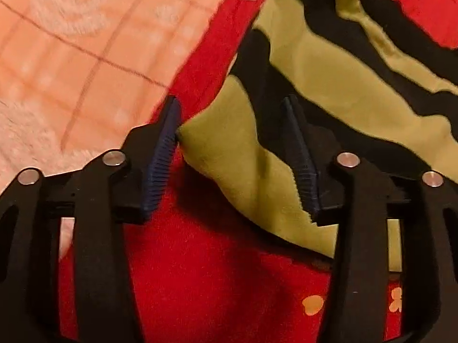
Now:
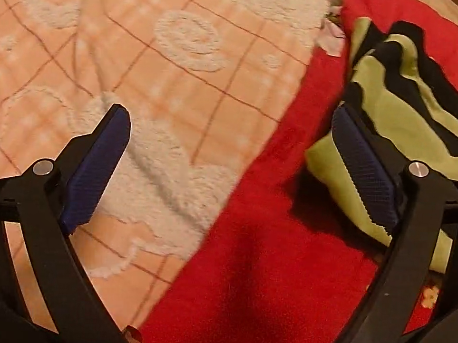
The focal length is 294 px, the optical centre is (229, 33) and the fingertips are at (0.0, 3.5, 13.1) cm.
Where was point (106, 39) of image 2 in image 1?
out of view
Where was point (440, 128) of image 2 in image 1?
[399, 80]
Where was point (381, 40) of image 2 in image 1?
out of view
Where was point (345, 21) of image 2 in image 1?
out of view
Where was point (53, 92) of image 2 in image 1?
out of view
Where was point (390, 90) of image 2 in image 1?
[318, 35]
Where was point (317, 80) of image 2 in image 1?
[223, 30]
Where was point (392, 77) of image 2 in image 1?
[321, 17]
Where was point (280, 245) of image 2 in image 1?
[163, 256]
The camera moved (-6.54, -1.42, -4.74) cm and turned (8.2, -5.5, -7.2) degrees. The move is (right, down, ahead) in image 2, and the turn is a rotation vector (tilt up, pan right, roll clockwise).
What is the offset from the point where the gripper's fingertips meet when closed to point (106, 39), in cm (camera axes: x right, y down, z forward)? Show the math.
Match in image 1: out of view, so can't triangulate
Depth: about 23.1 cm
Right of the camera: about -10.3 cm
Down from the camera: about 0.5 cm
Offset = (right, down, depth) - fingertips = (-10.3, 0.5, 23.1) - (0.0, 3.5, 13.1) = (-10.3, -3.0, 10.0) cm
If I closed now, would that point be between the fingertips? no
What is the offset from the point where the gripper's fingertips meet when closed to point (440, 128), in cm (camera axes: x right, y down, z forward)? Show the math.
Match in image 1: (399, 80)
Lens distortion: too large to triangulate
Depth: about 22.2 cm
Right of the camera: about 20.6 cm
Down from the camera: about 9.3 cm
Offset = (right, down, depth) - fingertips = (20.6, 9.3, 22.2) - (0.0, 3.5, 13.1) = (20.6, 5.8, 9.1) cm
If I closed now, would that point be between the fingertips? no
